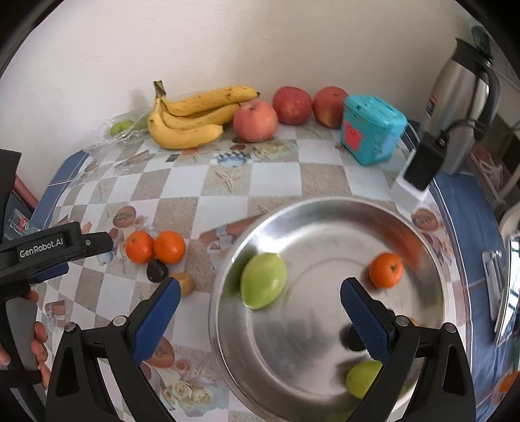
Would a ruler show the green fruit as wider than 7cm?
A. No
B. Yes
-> A
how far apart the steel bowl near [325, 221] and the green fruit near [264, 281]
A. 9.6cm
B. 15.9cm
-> A
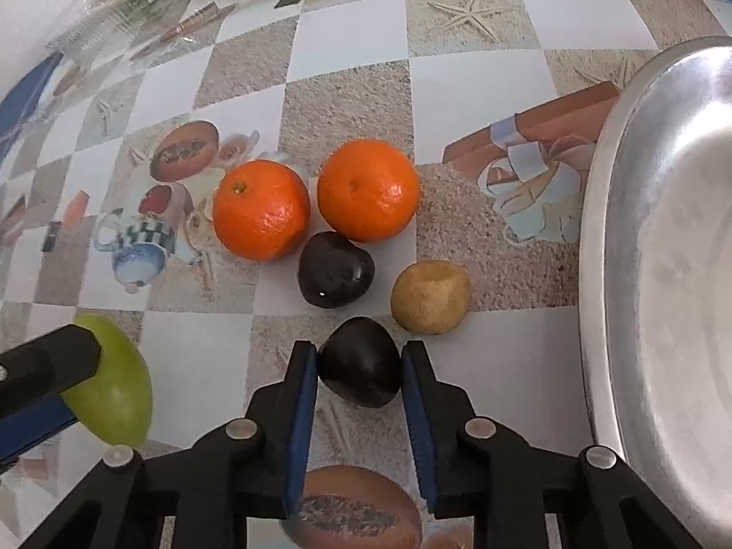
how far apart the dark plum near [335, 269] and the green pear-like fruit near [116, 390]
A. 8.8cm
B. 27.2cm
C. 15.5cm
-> A
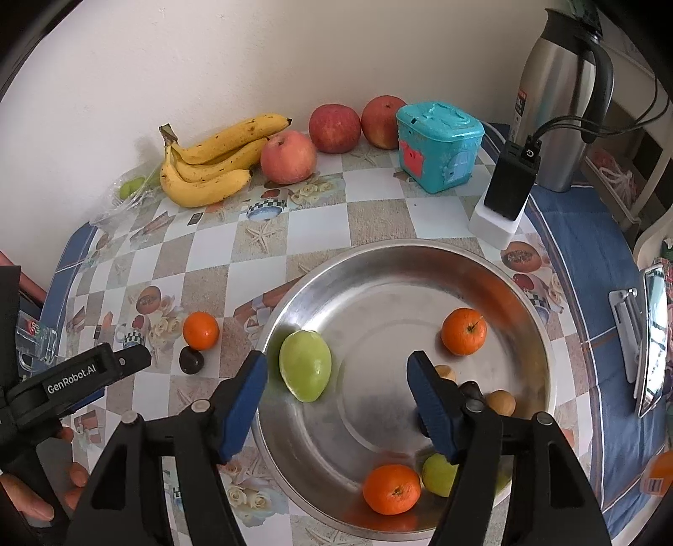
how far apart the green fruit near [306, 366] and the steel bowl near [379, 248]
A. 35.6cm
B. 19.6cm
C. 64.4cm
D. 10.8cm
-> D
